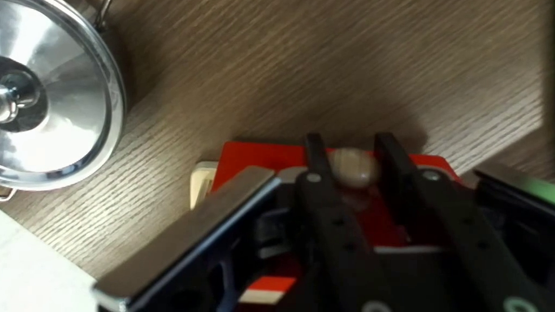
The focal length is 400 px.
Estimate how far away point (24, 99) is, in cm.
17.5
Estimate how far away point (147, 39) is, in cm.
19.5
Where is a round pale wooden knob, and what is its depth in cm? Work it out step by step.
Location: (355, 168)
Edges: (353, 147), (353, 188)
Size in pixels = 188 - 147 = 41 px
Actual size: about 1.8 cm
Distance = focal length * actual size / size in pixels = 400 * 1.8 / 41 = 17.6 cm
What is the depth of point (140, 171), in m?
0.228
